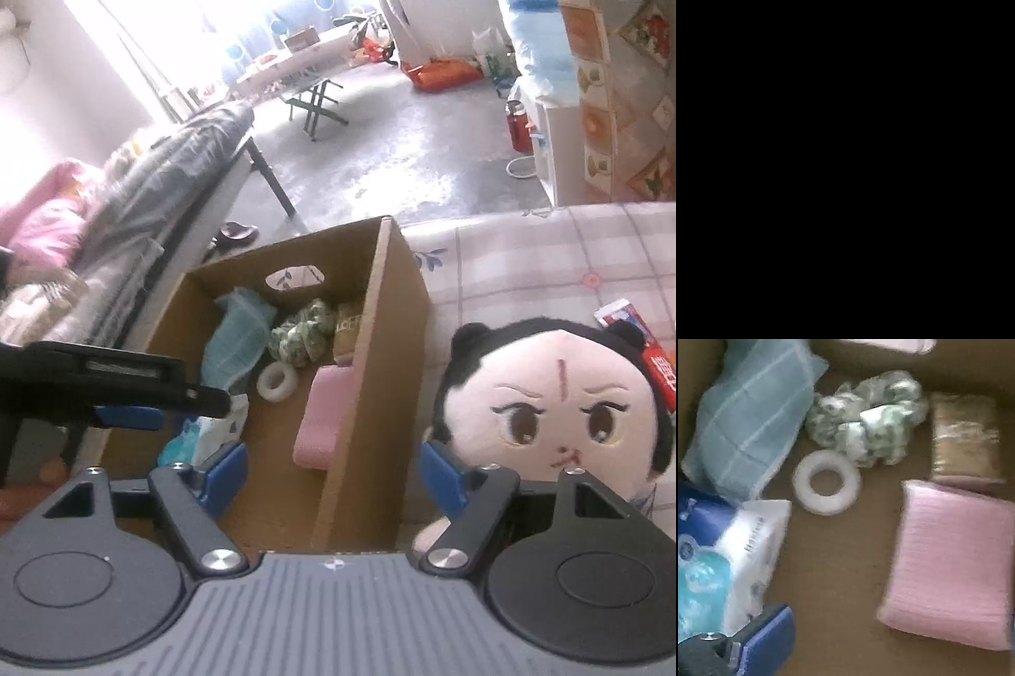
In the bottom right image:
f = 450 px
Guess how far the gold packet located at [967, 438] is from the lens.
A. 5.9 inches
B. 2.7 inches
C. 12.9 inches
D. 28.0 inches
C. 12.9 inches
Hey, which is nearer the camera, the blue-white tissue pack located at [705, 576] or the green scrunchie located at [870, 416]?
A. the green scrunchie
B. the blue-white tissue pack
B. the blue-white tissue pack
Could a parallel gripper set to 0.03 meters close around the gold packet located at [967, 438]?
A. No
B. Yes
A. No
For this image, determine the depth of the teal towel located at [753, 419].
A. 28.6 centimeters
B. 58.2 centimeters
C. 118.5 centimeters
A. 28.6 centimeters
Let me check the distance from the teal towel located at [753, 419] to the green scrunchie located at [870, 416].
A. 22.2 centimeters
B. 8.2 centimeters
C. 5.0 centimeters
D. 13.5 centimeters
B. 8.2 centimeters
